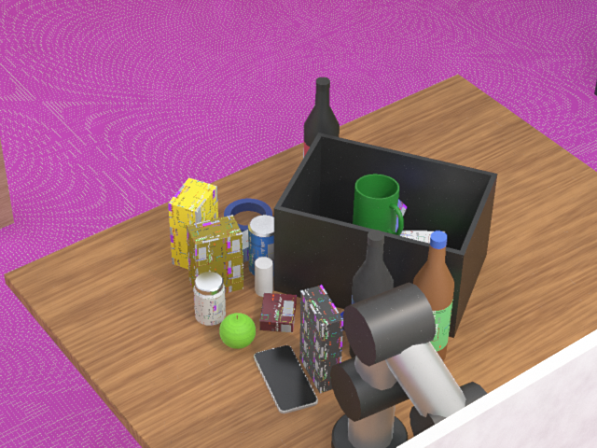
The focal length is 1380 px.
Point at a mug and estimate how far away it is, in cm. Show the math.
Position in the image: (378, 203)
Endpoints: (355, 202), (396, 205)
Size in pixels = √((396 - 355)² + (205 - 202)²) = 41 px
Actual size ≈ 8.2 cm
Distance from the camera = focal length × actual size / size in pixels = 1380 × 8.2 / 41 = 276.0 cm
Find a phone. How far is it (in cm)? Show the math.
Position in the image: (285, 379)
Endpoints: (268, 387), (302, 370)
Size in pixels = √((302 - 268)² + (387 - 370)²) = 38 px
Actual size ≈ 7.6 cm
Distance from the camera = focal length × actual size / size in pixels = 1380 × 7.6 / 38 = 276.0 cm
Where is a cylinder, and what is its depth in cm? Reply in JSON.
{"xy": [263, 275], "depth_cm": 277.3}
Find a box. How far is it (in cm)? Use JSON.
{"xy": [189, 212], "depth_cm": 276.2}
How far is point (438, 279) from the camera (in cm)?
253.8
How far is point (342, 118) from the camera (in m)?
4.47
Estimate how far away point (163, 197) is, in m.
4.16
